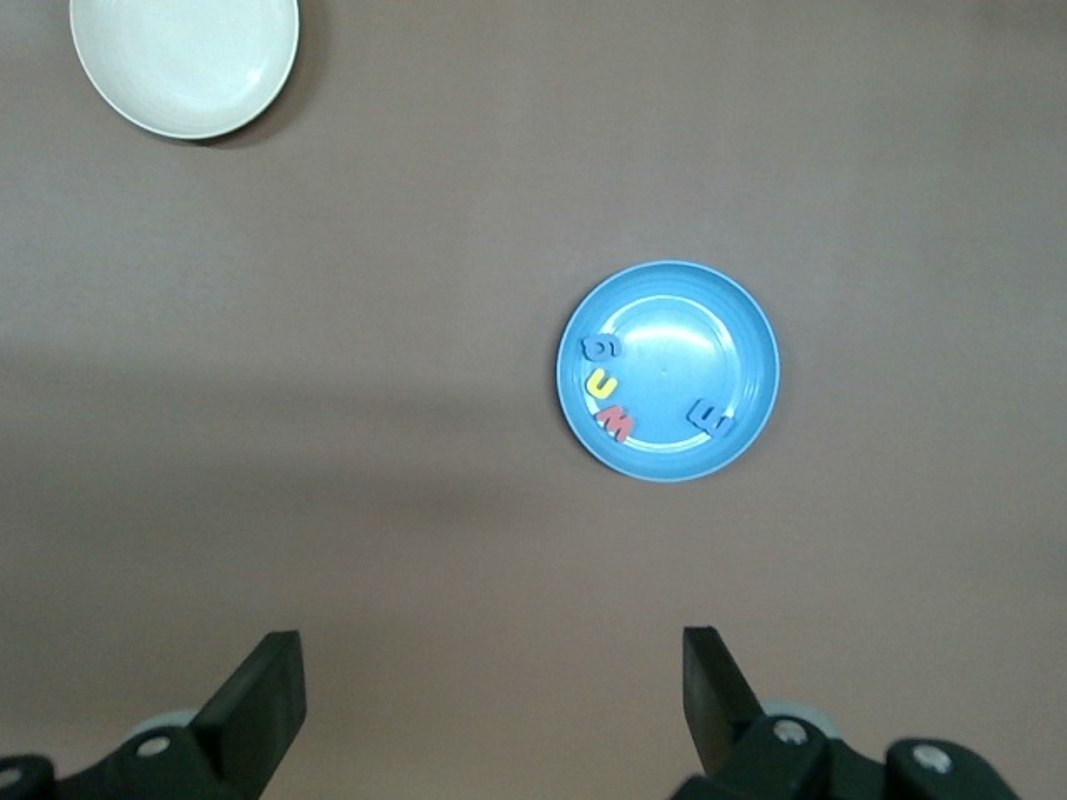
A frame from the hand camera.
Q: Any idea how wide the blue plate at pixel (669,349) is, in cm? A rough figure will do. Number only.
A: 20
Q: What's the depth of the blue plate at pixel (669,349) in this frame, in cm? A rough figure will do. Number only.
A: 59
